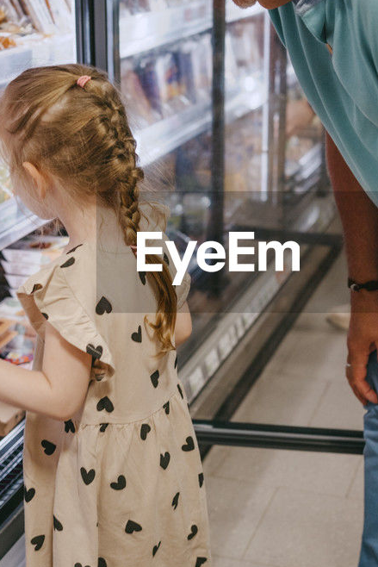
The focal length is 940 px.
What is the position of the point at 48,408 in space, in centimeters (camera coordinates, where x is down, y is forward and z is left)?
(18, 142, 21)

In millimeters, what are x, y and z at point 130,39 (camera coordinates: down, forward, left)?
(-620, 2378, 149)

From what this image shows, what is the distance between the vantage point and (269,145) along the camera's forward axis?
344cm

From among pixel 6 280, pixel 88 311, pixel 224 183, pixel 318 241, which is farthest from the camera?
pixel 318 241

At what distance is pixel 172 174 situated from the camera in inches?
120

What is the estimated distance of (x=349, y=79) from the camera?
50.6 inches

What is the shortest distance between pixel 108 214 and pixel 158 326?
20 centimetres

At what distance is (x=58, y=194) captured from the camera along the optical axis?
1.47 metres

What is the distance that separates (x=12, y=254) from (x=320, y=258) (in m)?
1.81

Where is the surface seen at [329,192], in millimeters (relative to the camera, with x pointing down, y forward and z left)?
(-364, 3759, -563)

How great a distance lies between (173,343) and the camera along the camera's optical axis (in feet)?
5.17

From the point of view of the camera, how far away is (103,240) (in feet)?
4.84

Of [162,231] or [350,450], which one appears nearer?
[162,231]

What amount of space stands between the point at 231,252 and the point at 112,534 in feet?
6.02

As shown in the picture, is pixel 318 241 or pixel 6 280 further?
pixel 318 241

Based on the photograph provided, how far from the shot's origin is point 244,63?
3.37 metres

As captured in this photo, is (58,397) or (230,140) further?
(230,140)

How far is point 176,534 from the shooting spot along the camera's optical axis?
5.47 feet

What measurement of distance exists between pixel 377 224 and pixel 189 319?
1.40ft

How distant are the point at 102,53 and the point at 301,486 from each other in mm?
1265

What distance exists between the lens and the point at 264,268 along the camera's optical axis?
3482mm

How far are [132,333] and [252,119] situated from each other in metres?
2.04

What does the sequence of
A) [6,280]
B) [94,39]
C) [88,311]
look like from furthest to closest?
1. [6,280]
2. [94,39]
3. [88,311]
